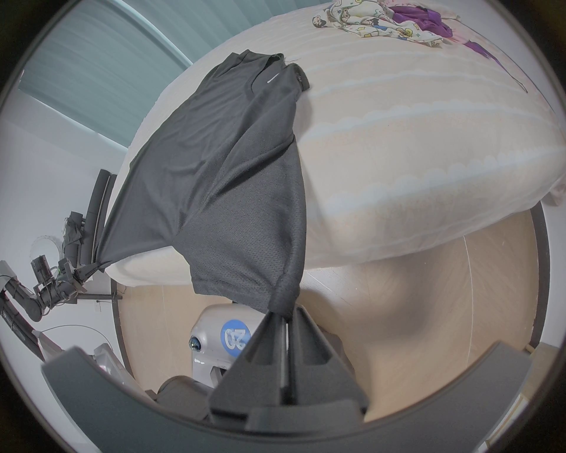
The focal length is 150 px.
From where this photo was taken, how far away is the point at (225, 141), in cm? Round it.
~17 centimeters

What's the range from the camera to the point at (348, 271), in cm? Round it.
~47 centimeters

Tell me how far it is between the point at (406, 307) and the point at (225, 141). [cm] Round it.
~63 centimeters

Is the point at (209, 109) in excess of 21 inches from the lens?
no

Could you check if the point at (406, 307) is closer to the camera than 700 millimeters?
yes

